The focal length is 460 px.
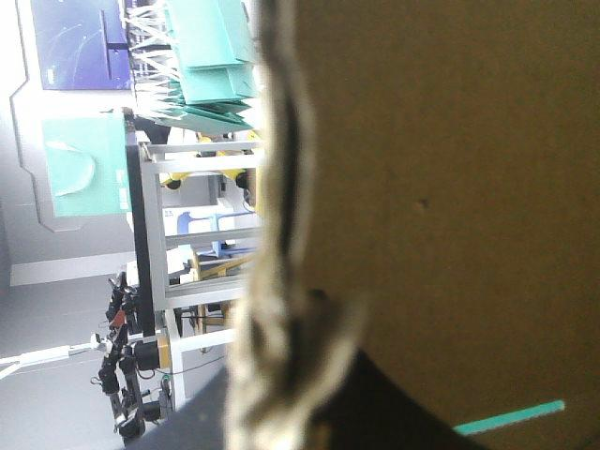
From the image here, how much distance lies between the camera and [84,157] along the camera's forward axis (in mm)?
2482

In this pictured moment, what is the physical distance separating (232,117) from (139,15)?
666 mm

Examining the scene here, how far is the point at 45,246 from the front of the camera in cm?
548.1

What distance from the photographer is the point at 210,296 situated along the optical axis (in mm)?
2723

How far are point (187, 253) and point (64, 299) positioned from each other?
1.38 metres

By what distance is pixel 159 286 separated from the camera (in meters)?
2.39

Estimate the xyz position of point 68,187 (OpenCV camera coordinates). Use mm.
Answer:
(-1240, -77, 2552)

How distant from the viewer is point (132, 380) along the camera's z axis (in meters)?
2.82

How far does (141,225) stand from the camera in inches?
87.85

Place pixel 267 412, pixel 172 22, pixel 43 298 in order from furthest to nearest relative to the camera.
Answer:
pixel 43 298 → pixel 172 22 → pixel 267 412

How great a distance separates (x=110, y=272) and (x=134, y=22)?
3.74 m

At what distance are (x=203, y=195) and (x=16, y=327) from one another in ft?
9.03

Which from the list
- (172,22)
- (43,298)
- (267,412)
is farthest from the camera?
(43,298)

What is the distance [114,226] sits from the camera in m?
5.52

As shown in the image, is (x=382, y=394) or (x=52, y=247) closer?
(x=382, y=394)

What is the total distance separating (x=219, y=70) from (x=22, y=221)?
4.22 meters

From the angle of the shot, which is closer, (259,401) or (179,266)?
(259,401)

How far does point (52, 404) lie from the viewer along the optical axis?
3704 mm

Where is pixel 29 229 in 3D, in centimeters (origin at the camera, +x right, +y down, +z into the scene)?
(-307.4, 31.4, 540.3)

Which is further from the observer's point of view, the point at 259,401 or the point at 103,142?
the point at 103,142

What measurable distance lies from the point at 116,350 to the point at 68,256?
334.6 cm

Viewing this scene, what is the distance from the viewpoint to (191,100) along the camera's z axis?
7.178 ft

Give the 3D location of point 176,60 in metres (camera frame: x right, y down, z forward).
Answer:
(-0.556, -0.661, 2.172)
